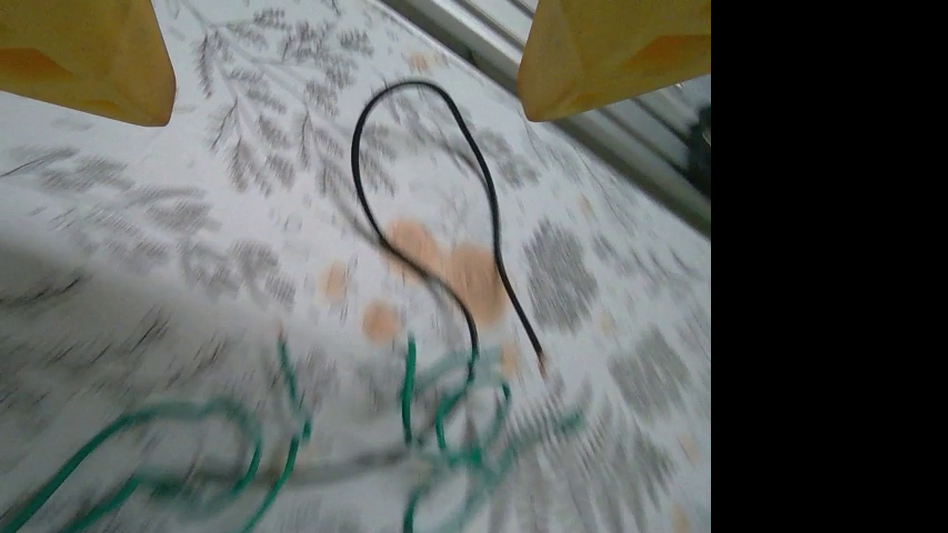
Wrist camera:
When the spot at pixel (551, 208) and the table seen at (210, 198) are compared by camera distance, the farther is the spot at pixel (551, 208).
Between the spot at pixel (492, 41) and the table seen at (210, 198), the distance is 0.190 m.
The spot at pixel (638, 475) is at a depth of 0.238 m.
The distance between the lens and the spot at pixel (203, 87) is 0.172 m.
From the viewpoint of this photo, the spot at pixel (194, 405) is 0.150 m away.
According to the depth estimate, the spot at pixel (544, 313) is 0.229 m from the camera.
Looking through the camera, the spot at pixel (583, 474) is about 0.221 m away.
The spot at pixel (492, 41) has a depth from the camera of 0.249 m.
